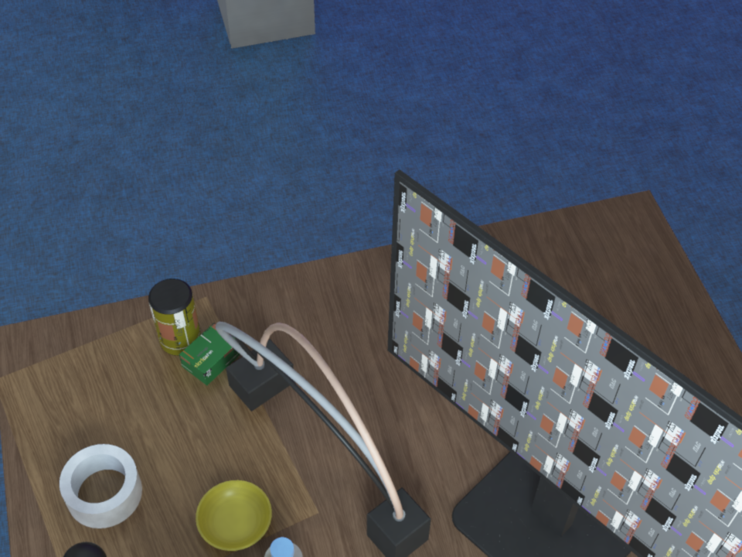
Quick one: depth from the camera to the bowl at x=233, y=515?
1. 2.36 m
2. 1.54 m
2
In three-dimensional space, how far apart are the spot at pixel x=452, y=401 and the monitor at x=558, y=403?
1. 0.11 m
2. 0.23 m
2
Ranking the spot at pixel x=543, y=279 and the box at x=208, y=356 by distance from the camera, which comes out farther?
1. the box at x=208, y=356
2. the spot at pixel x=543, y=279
1
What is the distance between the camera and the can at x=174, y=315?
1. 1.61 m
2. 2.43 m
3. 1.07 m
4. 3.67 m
1
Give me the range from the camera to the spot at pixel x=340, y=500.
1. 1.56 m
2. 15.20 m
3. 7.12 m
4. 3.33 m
1
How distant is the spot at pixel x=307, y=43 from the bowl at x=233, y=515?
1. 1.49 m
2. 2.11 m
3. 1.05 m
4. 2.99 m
2
